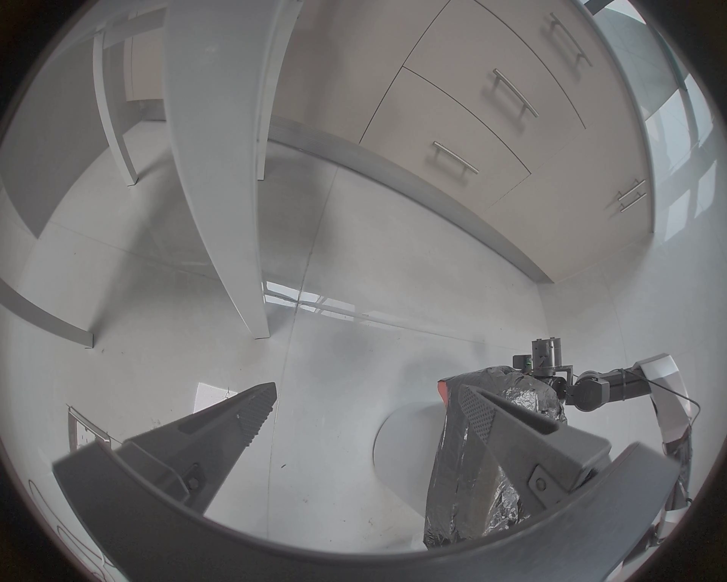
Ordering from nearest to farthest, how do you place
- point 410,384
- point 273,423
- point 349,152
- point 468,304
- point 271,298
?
point 273,423
point 271,298
point 410,384
point 349,152
point 468,304

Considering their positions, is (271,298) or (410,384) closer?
(271,298)

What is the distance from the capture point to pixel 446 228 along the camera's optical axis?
671 mm

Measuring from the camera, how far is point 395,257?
0.495 metres

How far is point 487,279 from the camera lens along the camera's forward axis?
679 mm

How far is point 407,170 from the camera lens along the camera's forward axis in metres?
0.518

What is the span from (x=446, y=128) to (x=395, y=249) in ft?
1.111

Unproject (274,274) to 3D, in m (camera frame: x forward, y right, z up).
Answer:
(0.345, -0.167, 0.031)

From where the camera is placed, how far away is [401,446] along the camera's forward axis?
1.039 feet

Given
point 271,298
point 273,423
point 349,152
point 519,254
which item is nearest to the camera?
point 273,423

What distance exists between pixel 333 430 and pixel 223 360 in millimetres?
211

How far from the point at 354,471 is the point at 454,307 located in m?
0.470

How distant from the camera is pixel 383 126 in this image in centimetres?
39.1

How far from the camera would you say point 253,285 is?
144mm

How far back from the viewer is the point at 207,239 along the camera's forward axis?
0.083 metres

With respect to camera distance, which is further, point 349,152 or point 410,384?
point 349,152

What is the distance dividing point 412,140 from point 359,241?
0.300 metres

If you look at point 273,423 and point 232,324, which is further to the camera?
point 232,324

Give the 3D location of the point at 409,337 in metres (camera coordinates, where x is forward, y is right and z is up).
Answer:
(0.424, 0.101, -0.102)

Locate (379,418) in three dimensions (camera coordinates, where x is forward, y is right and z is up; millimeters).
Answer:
(326, 28, -237)

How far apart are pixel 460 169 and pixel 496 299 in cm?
48.7

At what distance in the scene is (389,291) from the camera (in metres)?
0.445

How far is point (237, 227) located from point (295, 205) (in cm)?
38.8
